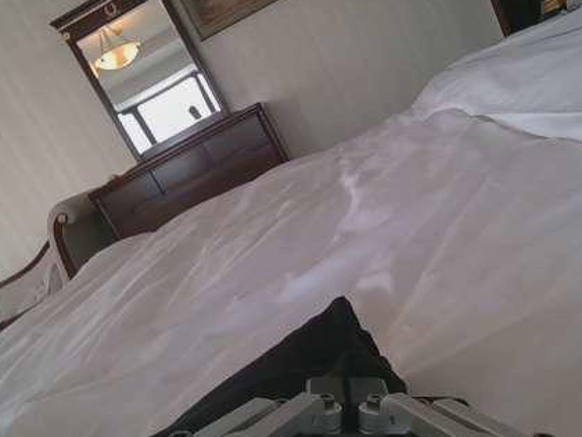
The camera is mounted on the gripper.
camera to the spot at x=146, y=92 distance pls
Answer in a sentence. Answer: From the lens, the spot at x=146, y=92 is about 359.8 centimetres away.
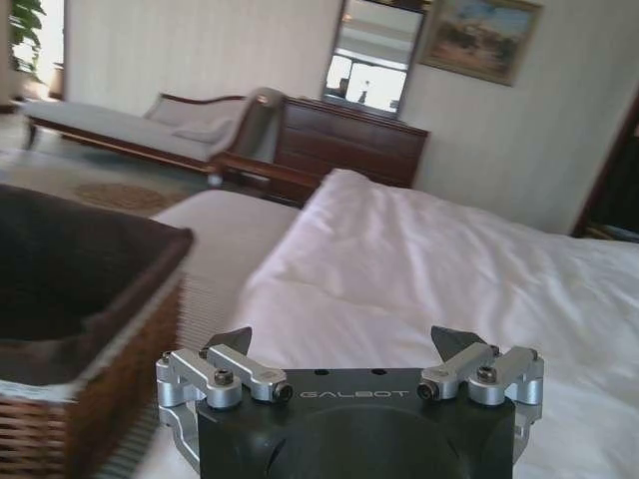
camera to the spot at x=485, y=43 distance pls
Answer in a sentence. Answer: From the lens, the spot at x=485, y=43 is about 316.1 centimetres away.
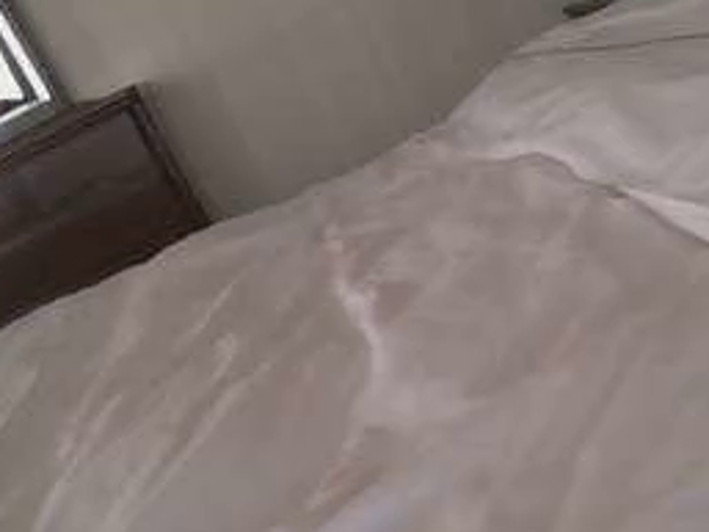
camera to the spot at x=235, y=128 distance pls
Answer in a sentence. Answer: From the lens, the spot at x=235, y=128 is about 366.0 centimetres away.
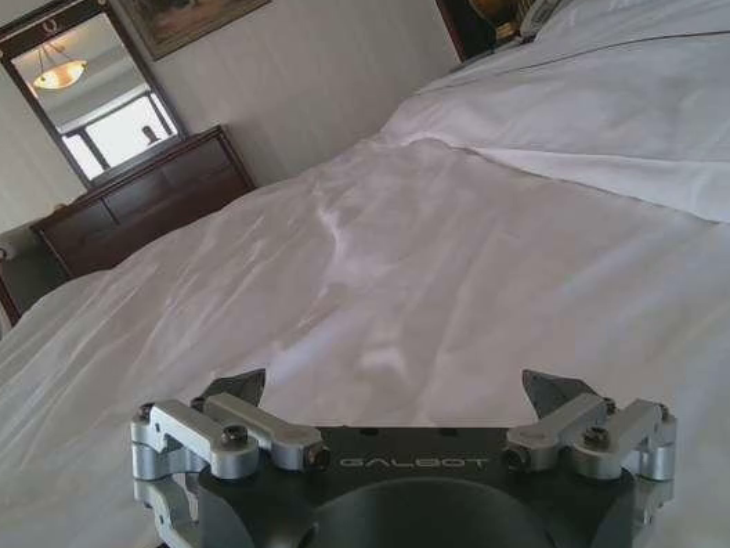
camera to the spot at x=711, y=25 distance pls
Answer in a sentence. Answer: From the lens, the spot at x=711, y=25 is about 50.9 centimetres away.
